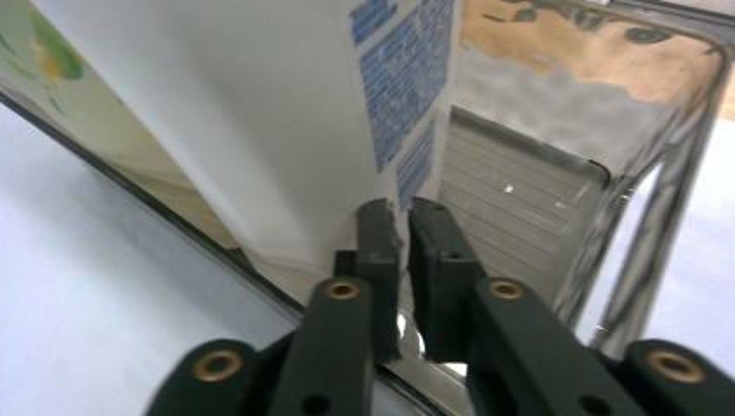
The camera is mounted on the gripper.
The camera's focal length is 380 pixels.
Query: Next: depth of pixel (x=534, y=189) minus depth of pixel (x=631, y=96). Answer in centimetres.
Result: approximately 3.1 cm
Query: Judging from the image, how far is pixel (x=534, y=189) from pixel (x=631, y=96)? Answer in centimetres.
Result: approximately 5.7 cm
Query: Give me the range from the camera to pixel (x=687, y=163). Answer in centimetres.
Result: approximately 10.5 cm
